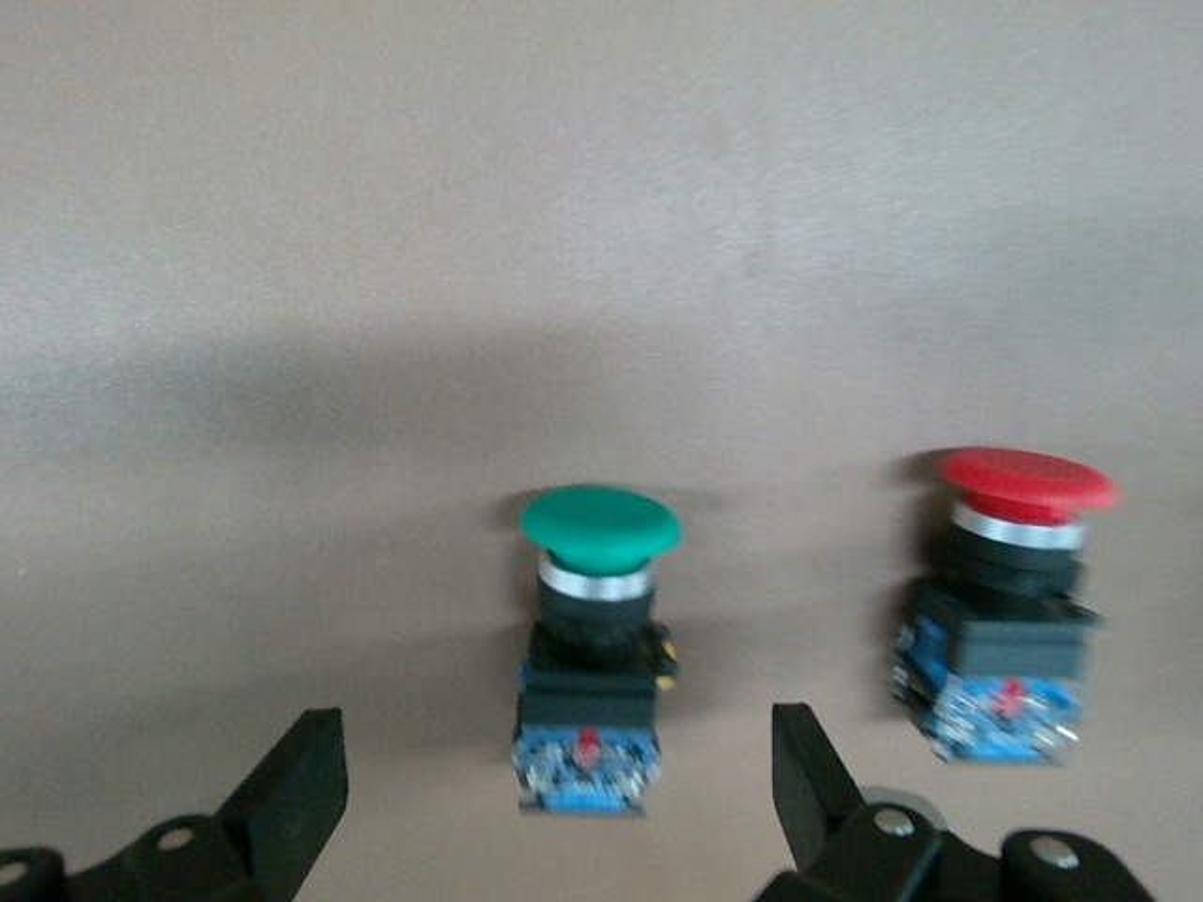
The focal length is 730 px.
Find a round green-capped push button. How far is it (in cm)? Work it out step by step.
Location: (604, 530)
Endpoints: (525, 530), (681, 530)
Span in the image = 681 - 525 = 156 px
Real span ≈ 3.8 cm
Distance from the camera = focal length × real span / span in the image = 730 × 3.8 / 156 = 17.8 cm
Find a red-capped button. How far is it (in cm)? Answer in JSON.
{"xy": [1017, 487], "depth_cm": 17.0}
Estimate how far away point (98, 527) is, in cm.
19.0
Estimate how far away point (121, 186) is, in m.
0.173
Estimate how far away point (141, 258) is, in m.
0.177
